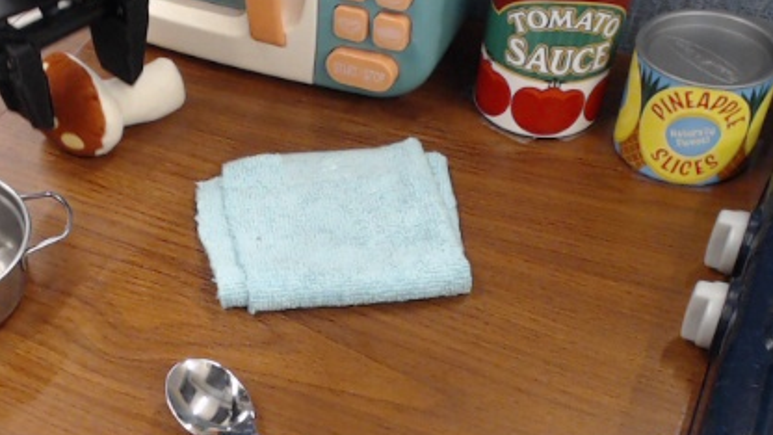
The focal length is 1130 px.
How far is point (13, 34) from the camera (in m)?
0.503
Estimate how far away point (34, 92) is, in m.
0.519
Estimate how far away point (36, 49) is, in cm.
50.6
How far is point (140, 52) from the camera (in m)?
0.559
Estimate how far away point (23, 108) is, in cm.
52.5
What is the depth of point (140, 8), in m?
0.541
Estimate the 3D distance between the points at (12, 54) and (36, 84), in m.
0.021
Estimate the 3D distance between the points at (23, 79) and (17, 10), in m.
0.031
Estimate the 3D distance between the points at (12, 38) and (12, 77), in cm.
1.7
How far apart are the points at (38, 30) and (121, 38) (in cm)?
5.0
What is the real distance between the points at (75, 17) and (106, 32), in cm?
3.5
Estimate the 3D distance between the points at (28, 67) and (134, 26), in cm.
6.3
